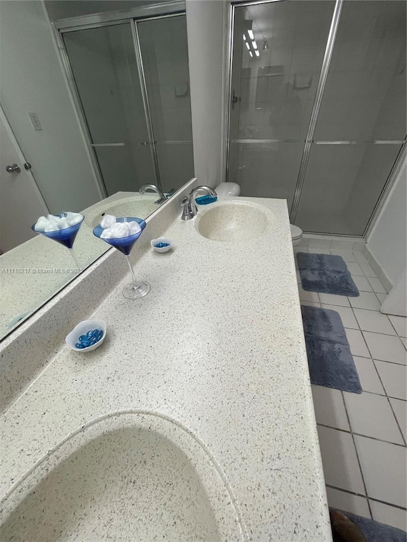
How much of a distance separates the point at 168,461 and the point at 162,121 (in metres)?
1.27

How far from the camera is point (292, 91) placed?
1.99 m

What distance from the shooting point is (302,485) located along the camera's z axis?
0.31 metres

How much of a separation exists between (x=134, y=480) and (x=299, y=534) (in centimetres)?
29

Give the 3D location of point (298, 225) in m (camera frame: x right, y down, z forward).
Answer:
(1.17, -0.55, 2.57)

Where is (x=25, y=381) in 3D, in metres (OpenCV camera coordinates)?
(-0.37, 0.23, 0.44)

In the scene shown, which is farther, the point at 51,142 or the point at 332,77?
the point at 332,77

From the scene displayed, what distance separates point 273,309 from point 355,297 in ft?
5.23

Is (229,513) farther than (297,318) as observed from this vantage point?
No

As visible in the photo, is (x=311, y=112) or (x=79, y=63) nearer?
(x=79, y=63)

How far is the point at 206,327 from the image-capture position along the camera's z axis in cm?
55

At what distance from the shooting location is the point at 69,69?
1.83ft

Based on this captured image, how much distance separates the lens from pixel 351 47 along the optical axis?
176 cm

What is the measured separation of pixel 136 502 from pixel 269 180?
106 inches

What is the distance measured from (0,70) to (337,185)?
2711 millimetres

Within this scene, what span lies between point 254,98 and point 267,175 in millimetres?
737

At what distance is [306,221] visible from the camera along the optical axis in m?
2.53

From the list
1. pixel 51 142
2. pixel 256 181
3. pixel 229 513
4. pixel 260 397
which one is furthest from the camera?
pixel 256 181

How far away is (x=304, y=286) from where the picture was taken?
1864 mm

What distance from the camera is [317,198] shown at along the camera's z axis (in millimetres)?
2406

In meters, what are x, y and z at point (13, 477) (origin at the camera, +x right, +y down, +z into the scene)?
(-0.30, 0.32, 0.33)

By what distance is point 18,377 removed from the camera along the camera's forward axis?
42 centimetres

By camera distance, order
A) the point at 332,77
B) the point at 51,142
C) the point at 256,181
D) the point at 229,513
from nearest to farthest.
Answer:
the point at 229,513 < the point at 51,142 < the point at 332,77 < the point at 256,181
